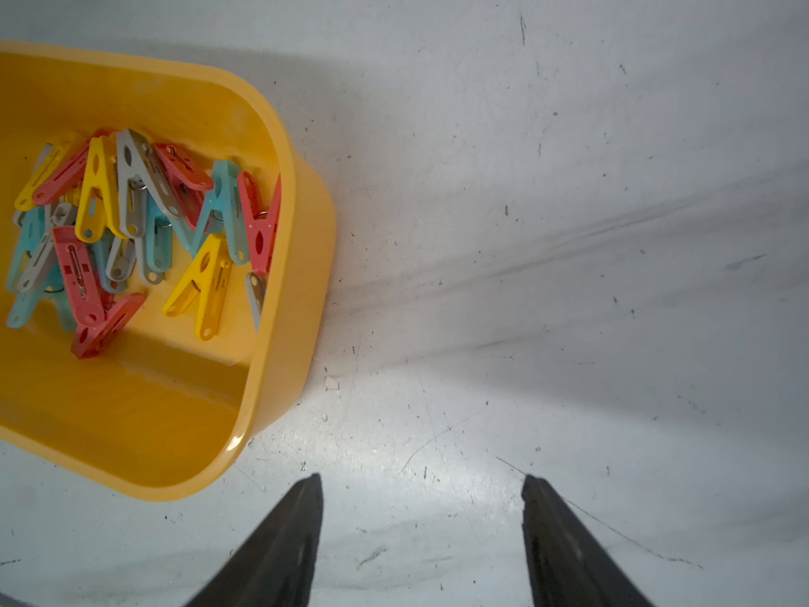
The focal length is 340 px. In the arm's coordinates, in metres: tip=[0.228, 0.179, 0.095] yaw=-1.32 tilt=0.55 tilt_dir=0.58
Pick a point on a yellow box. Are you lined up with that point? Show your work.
Yellow box: pixel (146, 418)
Going straight down, the gripper lands at: (457, 418)
Offset right in the picture ≈ -0.164 m
Offset up in the picture ≈ -0.003 m
Picture right, in the arm's axes = (cos(yaw), sin(yaw)) = (cos(-1.32), sin(-1.32)) = (0.248, -0.969)
Picture up, in the arm's axes = (-sin(yaw), cos(yaw)) = (0.969, 0.248)
Move = offset right × picture right + offset up × picture up = -0.164 × (0.248, -0.969) + (-0.003) × (0.969, 0.248) = (-0.044, 0.158) m
New position = tip + move = (0.228, 0.179) + (-0.044, 0.158) = (0.184, 0.337) m
Length of the move = √((-0.044)² + 0.158²) = 0.164 m
Lined up (within 0.02 m)? 0.164 ≥ 0.02, so no
